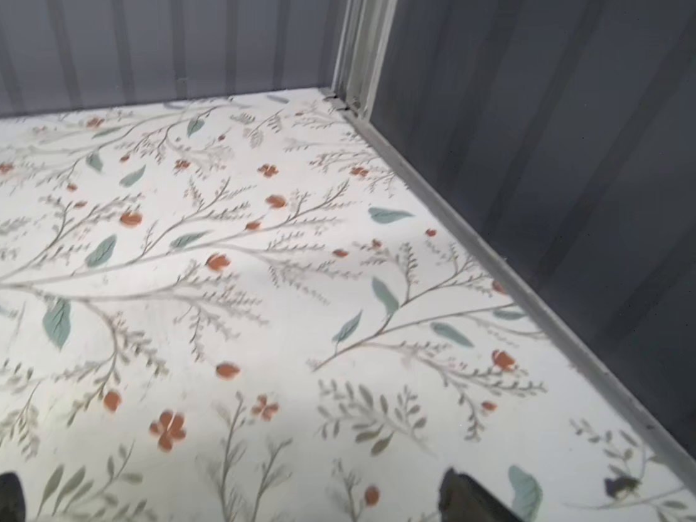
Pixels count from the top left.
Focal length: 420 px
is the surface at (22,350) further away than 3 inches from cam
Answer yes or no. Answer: Yes
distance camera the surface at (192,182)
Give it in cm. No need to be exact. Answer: The surface at (192,182) sits about 31 centimetres away.
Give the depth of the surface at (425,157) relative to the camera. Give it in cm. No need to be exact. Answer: About 44 centimetres from the camera.
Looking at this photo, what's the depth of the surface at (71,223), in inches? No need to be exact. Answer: 10 inches from the camera.
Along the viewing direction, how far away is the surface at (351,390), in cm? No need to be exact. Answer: Approximately 22 centimetres.
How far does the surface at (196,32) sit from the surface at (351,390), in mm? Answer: About 368 millimetres, straight-line.
